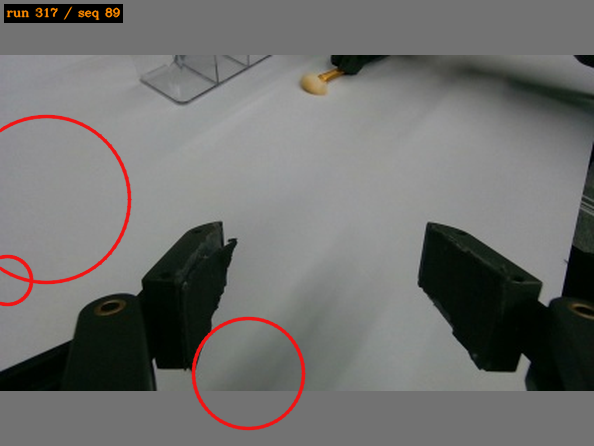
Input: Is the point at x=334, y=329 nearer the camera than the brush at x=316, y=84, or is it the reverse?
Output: The point at x=334, y=329.
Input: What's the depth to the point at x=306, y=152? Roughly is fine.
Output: Approximately 247 mm.
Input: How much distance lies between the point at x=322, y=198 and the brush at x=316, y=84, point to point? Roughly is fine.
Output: Approximately 128 mm.
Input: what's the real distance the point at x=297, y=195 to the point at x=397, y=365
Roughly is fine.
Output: Approximately 125 mm.
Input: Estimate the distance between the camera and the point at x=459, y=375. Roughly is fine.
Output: Approximately 166 mm.
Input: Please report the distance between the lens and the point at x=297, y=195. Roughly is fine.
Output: Approximately 222 mm.
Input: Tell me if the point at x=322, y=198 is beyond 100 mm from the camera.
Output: Yes.
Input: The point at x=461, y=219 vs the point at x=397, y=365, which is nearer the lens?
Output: The point at x=397, y=365.
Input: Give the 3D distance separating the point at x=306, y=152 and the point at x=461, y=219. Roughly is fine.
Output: Approximately 130 mm.
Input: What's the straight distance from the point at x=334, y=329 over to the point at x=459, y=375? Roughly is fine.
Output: Approximately 72 mm.
